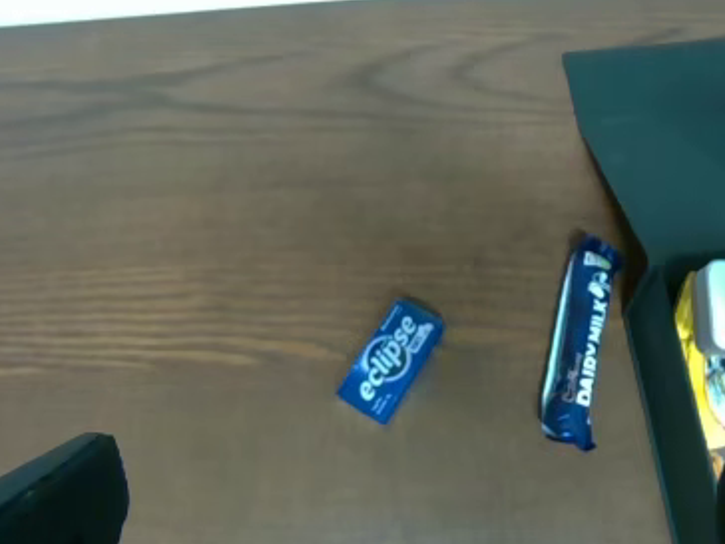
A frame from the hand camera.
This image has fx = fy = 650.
Input: Quick one: depth of the small blue Eclipse pack? Report lengths in cm.
Output: ~42.7 cm.
Input: I'd like the real length of the small blue Eclipse pack, please. Report lengths in cm.
Output: ~8.1 cm.
Input: open gripper how much for the small blue Eclipse pack? Report lengths in cm.
Output: ~3.8 cm.
